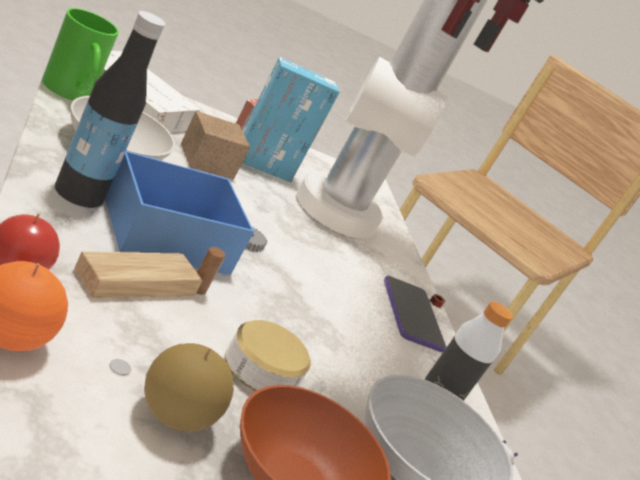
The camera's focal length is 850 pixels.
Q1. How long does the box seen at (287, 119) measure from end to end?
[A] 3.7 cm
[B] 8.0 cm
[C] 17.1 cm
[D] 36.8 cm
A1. C

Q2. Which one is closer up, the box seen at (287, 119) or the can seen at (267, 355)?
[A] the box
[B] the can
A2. B

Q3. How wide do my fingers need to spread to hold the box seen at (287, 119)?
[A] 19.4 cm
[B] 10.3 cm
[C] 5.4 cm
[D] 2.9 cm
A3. B

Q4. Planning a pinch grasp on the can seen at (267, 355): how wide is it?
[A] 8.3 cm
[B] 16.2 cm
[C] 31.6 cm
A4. A

